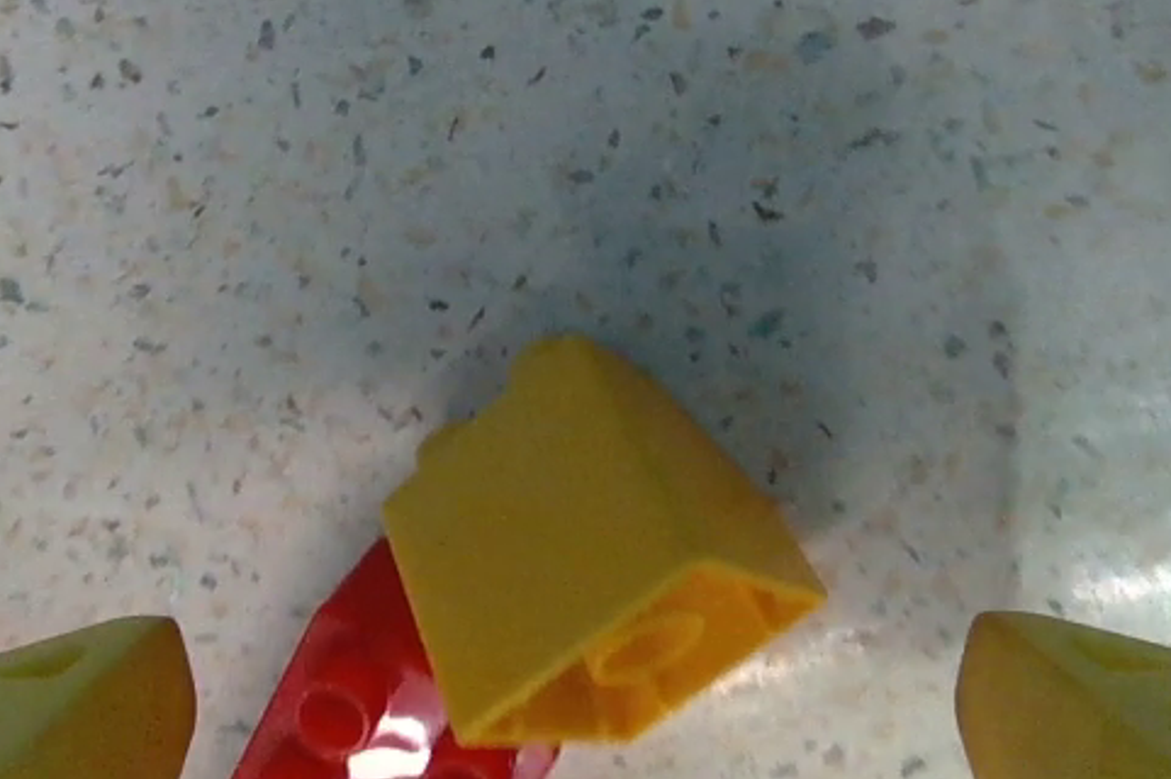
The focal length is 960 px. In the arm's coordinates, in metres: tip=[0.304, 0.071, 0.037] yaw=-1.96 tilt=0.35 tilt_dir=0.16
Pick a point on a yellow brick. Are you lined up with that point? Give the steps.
Yellow brick: at (592, 561)
Spot straight below the gripper: (572, 665)
Offset right in the picture: about 0.003 m
Offset up in the picture: about 0.012 m
Picture right, in the arm's axes = (cos(yaw), sin(yaw)) = (cos(-1.96), sin(-1.96)) = (-0.379, -0.925)
Picture up, in the arm's axes = (-sin(yaw), cos(yaw)) = (0.925, -0.379)
Move = offset right * picture right + offset up * picture up = 0.003 * (-0.379, -0.925) + 0.012 * (0.925, -0.379) = (0.010, -0.007) m
Goal = tip + move = (0.304, 0.071) + (0.010, -0.007) = (0.314, 0.064) m
Distance to move = sqrt(0.010^2 + (-0.007)^2) = 0.012 m
Lined up (within 0.02 m)? 0.012 < 0.02, so yes
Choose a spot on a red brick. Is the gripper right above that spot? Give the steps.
Red brick: at (349, 777)
Spot straight below the gripper: (572, 665)
Offset right in the picture: about -0.027 m
Offset up in the picture: about -0.021 m
Picture right, in the arm's axes = (cos(yaw), sin(yaw)) = (cos(-1.96), sin(-1.96)) = (-0.379, -0.925)
Picture up, in the arm's axes = (-sin(yaw), cos(yaw)) = (0.925, -0.379)
Move = offset right * picture right + offset up * picture up = -0.027 * (-0.379, -0.925) + (-0.021) * (0.925, -0.379) = (-0.009, 0.033) m
Goal = tip + move = (0.304, 0.071) + (-0.009, 0.033) = (0.295, 0.104) m
Distance to move = sqrt((-0.009)^2 + 0.033^2) = 0.034 m
Lined up (within 0.02 m)? 0.034 >= 0.02, so no
